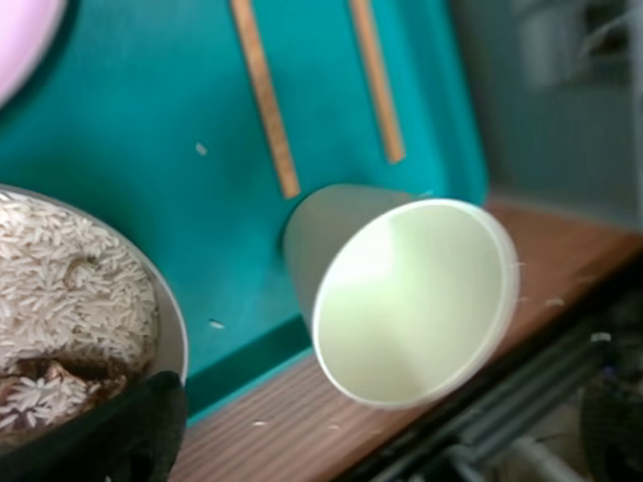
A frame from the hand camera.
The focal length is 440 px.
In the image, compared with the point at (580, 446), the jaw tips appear higher.
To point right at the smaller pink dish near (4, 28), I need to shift 11.9 cm left and 7.3 cm up.
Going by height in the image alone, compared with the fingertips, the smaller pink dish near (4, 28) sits higher.
